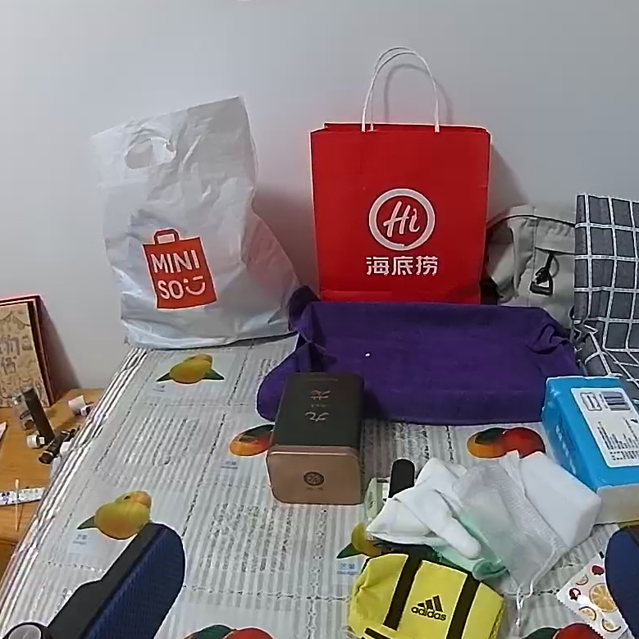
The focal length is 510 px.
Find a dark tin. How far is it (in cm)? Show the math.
Position in the image: (317, 450)
Endpoints: (271, 439), (361, 439)
Apparent span = 361 - 271 = 90 px
Actual span ≈ 7.8 cm
Depth = focal length * actual span / apparent span = 510 * 7.8 / 90 = 44.2 cm
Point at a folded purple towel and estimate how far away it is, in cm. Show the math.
Position in the image: (420, 360)
Endpoints: (290, 354), (578, 360)
Apparent span = sqrt((578 - 290)^2 + (360 - 354)^2) = 288 px
Actual span ≈ 34.8 cm
Depth = focal length * actual span / apparent span = 510 * 34.8 / 288 = 61.6 cm
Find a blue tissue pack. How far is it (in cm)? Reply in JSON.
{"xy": [609, 450], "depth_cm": 42.6}
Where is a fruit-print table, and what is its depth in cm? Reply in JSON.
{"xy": [273, 586], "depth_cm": 37.1}
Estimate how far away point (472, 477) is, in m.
0.384
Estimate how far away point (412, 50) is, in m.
0.610
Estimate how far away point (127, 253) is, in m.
0.567
